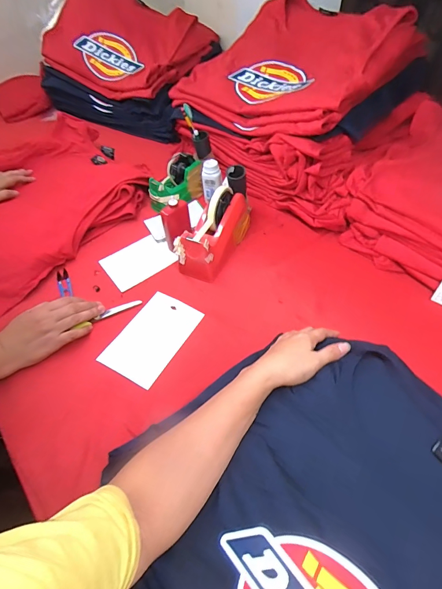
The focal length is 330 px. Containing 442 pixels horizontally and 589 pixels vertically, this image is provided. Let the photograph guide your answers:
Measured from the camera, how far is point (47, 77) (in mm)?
1128

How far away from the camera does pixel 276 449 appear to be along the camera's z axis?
36.5cm

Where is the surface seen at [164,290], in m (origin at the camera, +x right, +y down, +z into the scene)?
(-0.109, -0.007, 0.632)

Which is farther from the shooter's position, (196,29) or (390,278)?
(196,29)

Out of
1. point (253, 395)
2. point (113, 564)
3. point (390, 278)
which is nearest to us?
point (113, 564)

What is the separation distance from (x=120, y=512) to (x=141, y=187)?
67.1 cm

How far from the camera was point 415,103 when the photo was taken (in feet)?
2.246

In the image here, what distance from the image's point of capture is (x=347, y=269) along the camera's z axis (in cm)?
63.5

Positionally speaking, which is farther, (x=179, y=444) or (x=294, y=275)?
(x=294, y=275)

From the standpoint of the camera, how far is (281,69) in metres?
0.780

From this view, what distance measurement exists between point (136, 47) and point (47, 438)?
1124mm

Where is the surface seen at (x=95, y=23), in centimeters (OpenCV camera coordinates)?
(-40.3, -87.2, 106.1)

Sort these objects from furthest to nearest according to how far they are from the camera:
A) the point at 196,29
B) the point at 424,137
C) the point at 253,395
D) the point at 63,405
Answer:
the point at 196,29 > the point at 424,137 > the point at 63,405 > the point at 253,395

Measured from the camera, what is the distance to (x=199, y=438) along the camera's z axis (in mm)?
357

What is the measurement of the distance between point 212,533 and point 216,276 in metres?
0.416

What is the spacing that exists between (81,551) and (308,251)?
0.589m

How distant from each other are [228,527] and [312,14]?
103.5cm

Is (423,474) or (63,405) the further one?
(63,405)

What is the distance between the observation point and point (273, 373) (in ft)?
1.322

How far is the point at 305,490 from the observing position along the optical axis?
0.341 m

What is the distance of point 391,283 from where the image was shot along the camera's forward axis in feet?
2.008

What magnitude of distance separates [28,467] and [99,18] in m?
1.275

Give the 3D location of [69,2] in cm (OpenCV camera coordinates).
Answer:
(-49.0, -94.4, 106.5)
